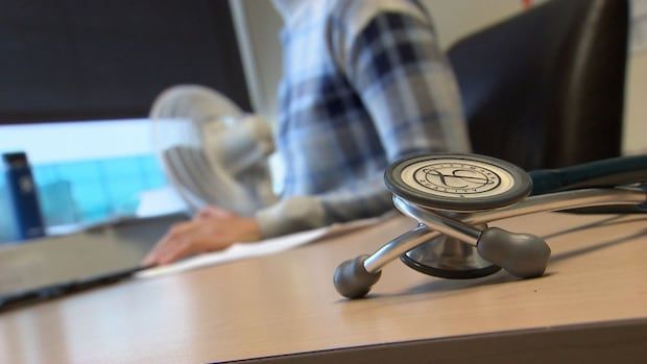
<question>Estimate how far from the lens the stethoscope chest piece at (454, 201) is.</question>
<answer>I'd estimate 25.1 centimetres.</answer>
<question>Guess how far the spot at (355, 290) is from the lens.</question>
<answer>About 27.3 centimetres.</answer>
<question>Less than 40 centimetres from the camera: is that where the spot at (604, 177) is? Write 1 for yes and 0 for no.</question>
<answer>1</answer>
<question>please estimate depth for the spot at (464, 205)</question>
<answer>Approximately 25.0 centimetres.</answer>
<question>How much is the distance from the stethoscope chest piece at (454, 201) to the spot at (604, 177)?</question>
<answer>Just about 5.9 centimetres.</answer>
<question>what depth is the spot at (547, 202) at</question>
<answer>Around 26.5 centimetres.</answer>
